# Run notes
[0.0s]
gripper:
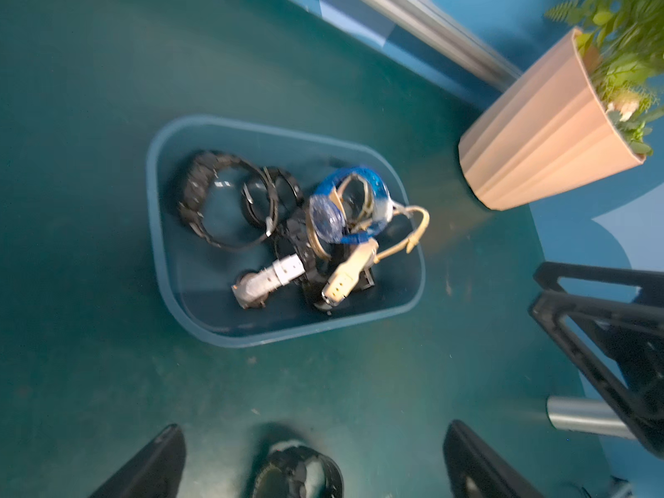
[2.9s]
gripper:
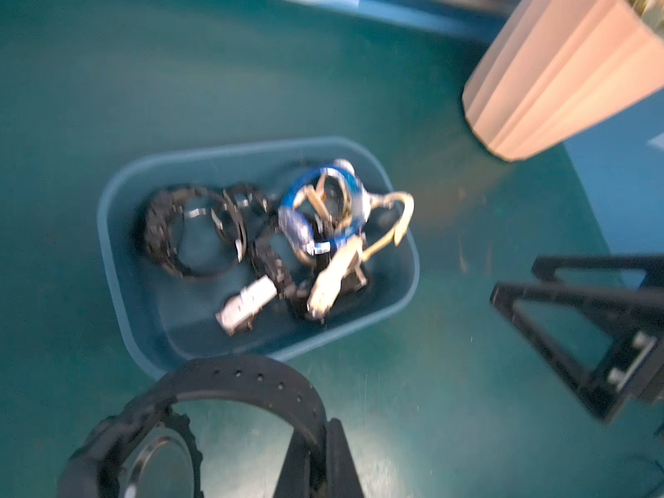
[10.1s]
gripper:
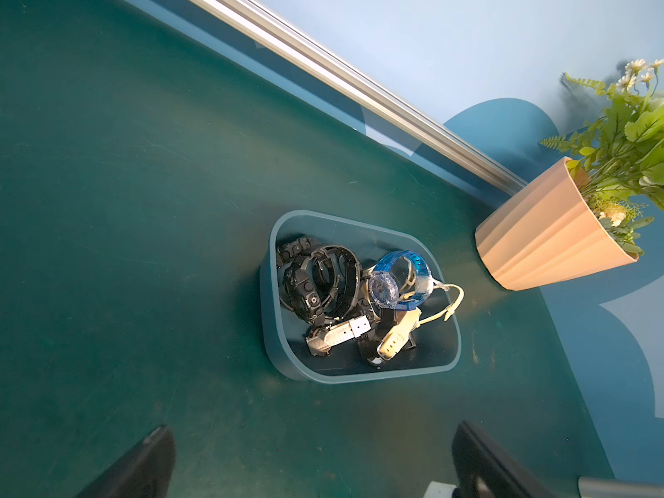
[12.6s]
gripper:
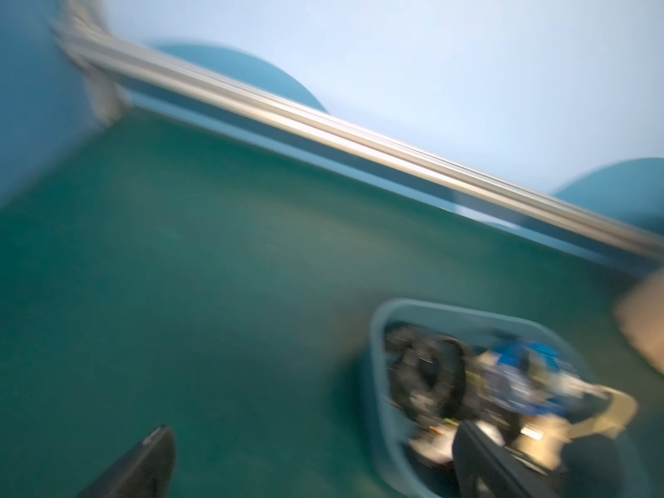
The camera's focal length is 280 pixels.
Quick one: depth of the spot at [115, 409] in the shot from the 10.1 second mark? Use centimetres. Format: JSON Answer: {"value_cm": 18.7}
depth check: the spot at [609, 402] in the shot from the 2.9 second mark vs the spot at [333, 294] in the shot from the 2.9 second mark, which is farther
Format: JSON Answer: {"value": "spot at [333, 294] in the shot from the 2.9 second mark"}
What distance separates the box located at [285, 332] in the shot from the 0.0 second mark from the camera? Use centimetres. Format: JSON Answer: {"value_cm": 20.0}
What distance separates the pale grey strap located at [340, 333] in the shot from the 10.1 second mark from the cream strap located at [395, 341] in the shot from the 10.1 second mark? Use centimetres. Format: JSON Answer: {"value_cm": 7.6}
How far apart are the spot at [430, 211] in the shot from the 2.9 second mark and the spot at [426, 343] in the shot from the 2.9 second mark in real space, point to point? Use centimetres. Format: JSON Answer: {"value_cm": 15.7}
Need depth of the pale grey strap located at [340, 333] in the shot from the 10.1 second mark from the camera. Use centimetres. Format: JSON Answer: {"value_cm": 26.5}
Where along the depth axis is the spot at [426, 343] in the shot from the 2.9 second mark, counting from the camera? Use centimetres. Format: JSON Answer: {"value_cm": 31.5}
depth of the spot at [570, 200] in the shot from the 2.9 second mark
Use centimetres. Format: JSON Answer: {"value_cm": 50.3}
